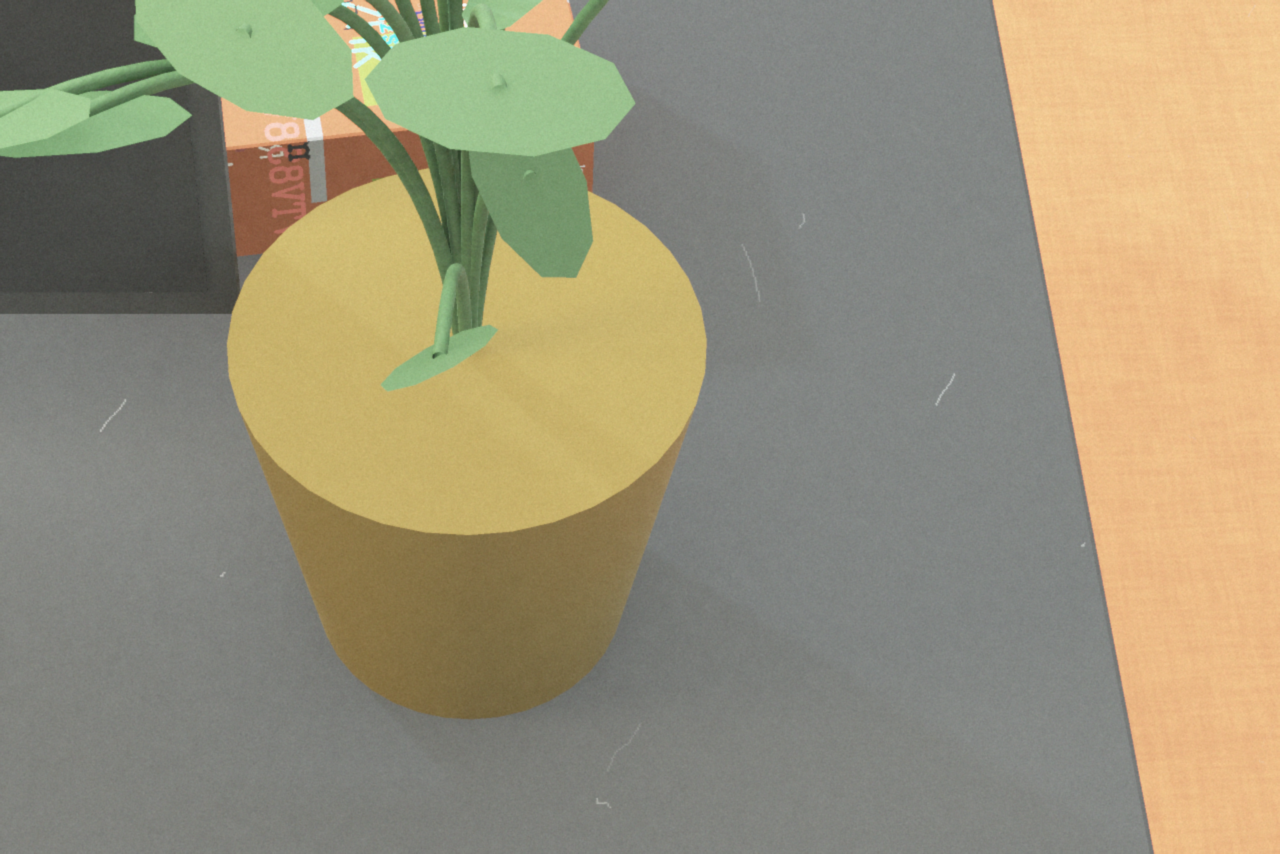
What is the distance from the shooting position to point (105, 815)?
1007 millimetres

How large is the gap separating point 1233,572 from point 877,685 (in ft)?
2.793

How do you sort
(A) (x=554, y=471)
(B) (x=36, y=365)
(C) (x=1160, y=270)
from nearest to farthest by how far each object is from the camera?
(A) (x=554, y=471) → (B) (x=36, y=365) → (C) (x=1160, y=270)

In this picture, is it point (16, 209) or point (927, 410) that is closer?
point (16, 209)

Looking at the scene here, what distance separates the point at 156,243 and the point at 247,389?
6.6cm

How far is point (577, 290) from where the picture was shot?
977 millimetres

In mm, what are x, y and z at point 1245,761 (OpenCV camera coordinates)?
(331, 183, 1777)

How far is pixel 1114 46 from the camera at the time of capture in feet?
6.943

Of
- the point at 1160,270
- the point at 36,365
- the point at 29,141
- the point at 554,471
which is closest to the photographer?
the point at 29,141

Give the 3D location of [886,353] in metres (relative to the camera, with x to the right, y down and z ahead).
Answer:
(0.086, -0.026, 1.132)

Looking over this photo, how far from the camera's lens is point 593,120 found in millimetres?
739

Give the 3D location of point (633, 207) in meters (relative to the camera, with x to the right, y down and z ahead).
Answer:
(-0.002, -0.079, 1.171)

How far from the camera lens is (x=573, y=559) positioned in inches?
37.48

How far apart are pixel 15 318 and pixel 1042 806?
1.291 feet

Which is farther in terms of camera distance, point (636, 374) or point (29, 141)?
point (636, 374)

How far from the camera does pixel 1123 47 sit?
2116mm

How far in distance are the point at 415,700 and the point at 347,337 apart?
13.1 cm

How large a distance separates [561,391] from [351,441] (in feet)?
0.209

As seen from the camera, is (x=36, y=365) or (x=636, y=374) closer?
(x=636, y=374)

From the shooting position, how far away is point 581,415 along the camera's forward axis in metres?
0.947

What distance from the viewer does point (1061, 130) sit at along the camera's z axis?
81.41 inches

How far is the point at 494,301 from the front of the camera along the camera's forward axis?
973 millimetres

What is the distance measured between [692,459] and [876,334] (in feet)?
0.284
